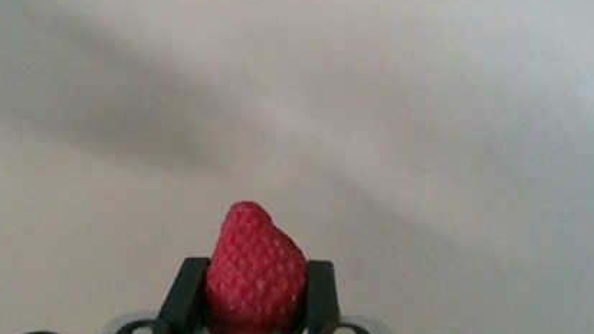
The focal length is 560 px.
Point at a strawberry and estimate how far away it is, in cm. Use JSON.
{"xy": [255, 272], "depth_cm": 14.0}
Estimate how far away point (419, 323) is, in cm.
25.7
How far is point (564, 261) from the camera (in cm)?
24.7
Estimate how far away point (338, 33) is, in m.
0.220
